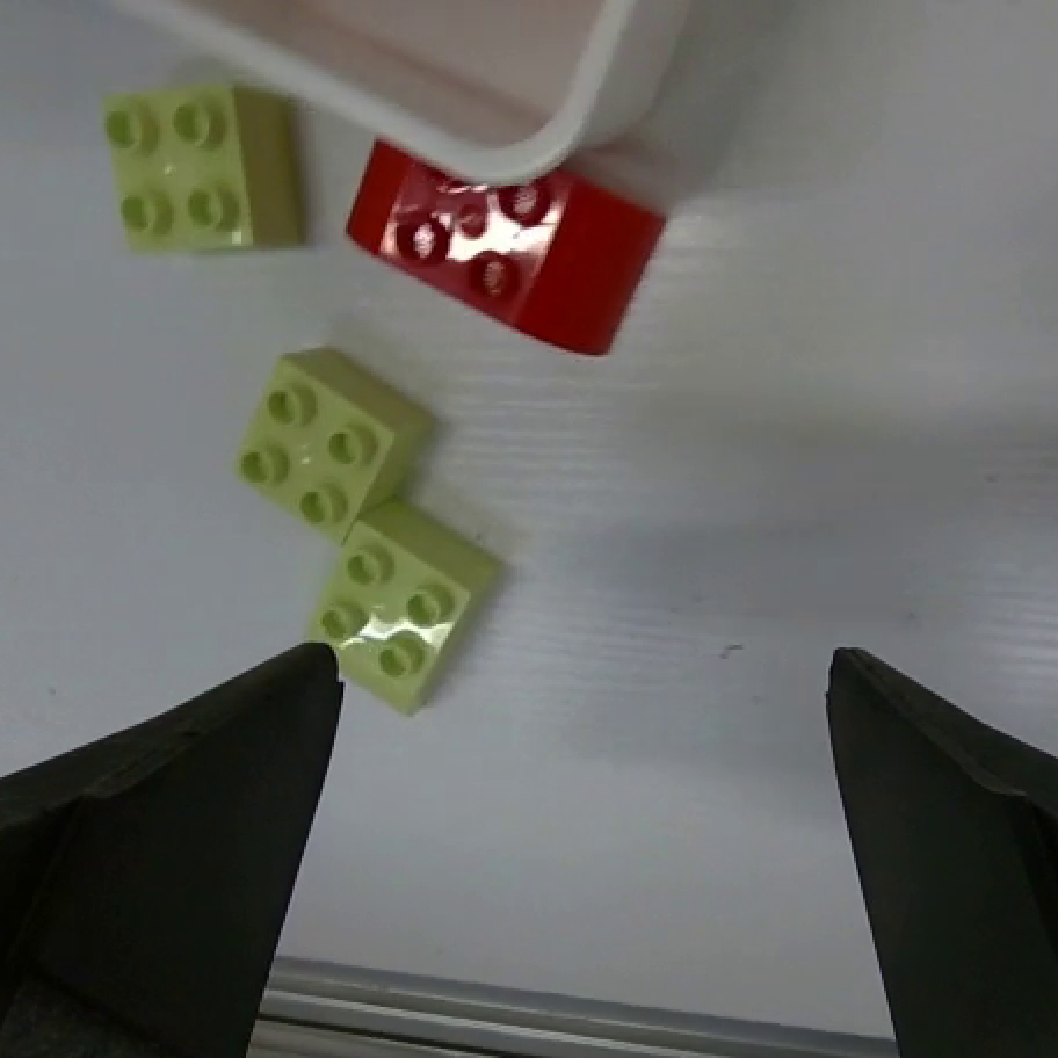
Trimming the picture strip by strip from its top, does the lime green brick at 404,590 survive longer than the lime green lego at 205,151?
yes
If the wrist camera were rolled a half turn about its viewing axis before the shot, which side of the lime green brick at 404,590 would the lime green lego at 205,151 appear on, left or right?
right
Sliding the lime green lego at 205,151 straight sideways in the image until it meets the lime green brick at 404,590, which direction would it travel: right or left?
right
